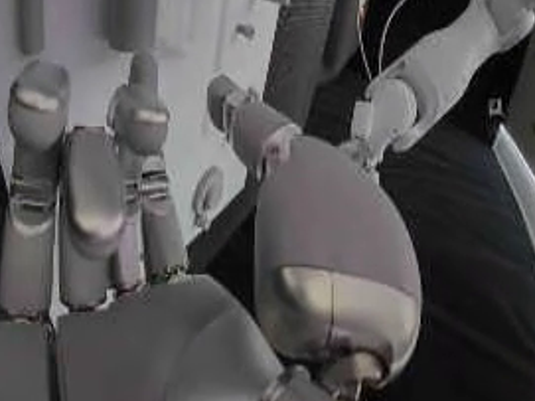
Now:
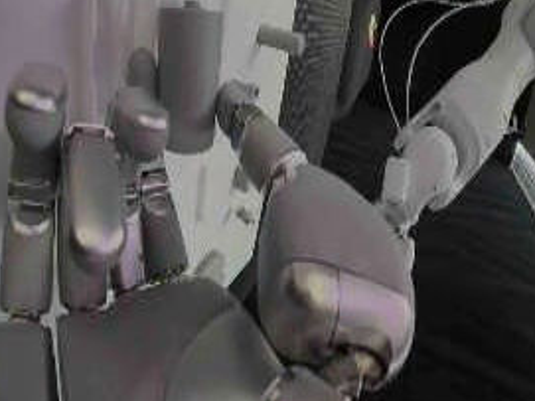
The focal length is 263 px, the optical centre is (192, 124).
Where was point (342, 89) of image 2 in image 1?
[330, 54]
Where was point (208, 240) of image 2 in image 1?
[210, 154]
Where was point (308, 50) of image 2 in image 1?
[296, 8]
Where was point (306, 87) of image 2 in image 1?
[293, 40]
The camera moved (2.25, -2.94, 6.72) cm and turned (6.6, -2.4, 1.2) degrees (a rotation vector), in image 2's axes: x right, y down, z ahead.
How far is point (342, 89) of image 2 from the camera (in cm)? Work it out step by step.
Match in image 1: (330, 54)
Lens distortion: too large to triangulate
Depth ≈ 125.6 cm
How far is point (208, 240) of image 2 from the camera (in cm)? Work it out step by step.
Match in image 1: (210, 154)
Lens distortion: too large to triangulate
Depth ≈ 27.8 cm
